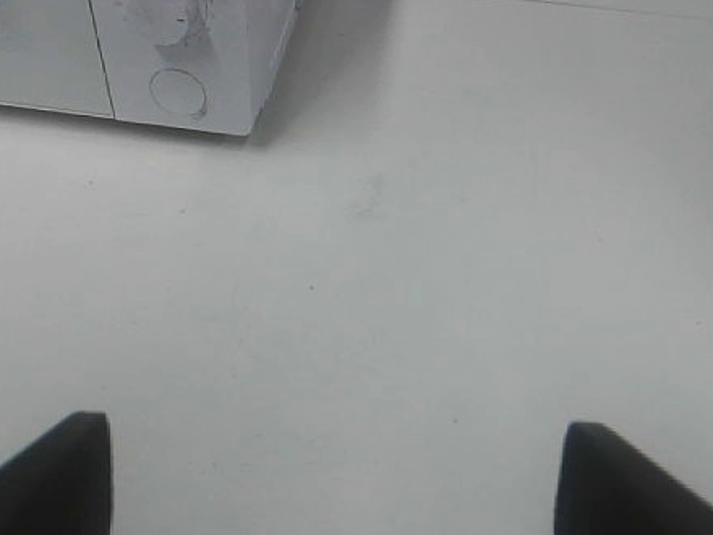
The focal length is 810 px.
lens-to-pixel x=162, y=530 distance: 35.8 centimetres
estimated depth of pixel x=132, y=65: 50.0 centimetres
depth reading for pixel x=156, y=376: 41.2 centimetres
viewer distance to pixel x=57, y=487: 8.8 centimetres
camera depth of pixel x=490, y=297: 45.9 centimetres
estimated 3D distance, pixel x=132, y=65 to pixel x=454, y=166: 21.5 centimetres
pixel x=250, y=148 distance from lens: 54.0 centimetres
